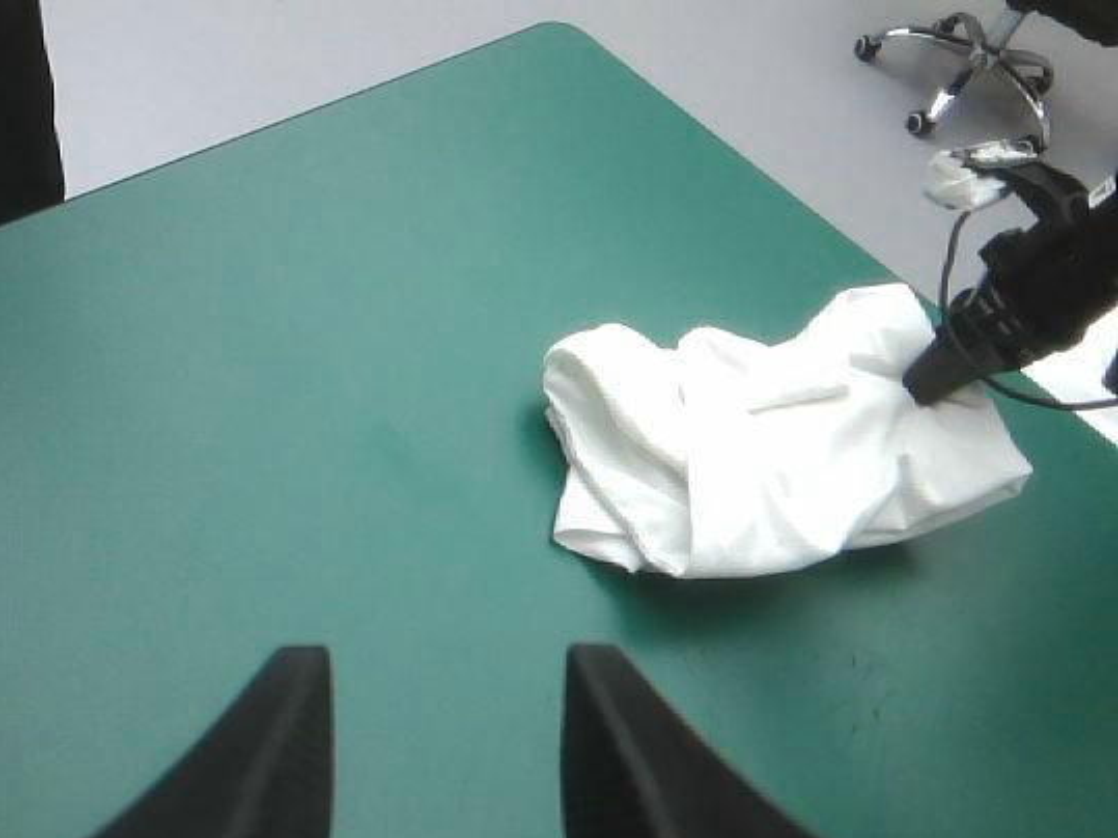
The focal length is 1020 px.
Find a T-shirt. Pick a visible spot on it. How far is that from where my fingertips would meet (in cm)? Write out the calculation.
Where the fingertips would meet: pixel (459, 716), depth ≈ 12.0 cm
T-shirt: pixel (766, 459), depth ≈ 56.0 cm
Forward = object depth − fingertip depth = 56.0 − 12.0 = 44.0 cm
Right of the fingertips ≈ 17.3 cm
Down from the fingertips ≈ -2.5 cm
Total distance = √(forward² + right² + down²) = √(44.0² + 17.3² + (-2.5)²) = 47.3 cm
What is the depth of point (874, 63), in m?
2.438
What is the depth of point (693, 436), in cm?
56.5
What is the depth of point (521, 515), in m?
0.596
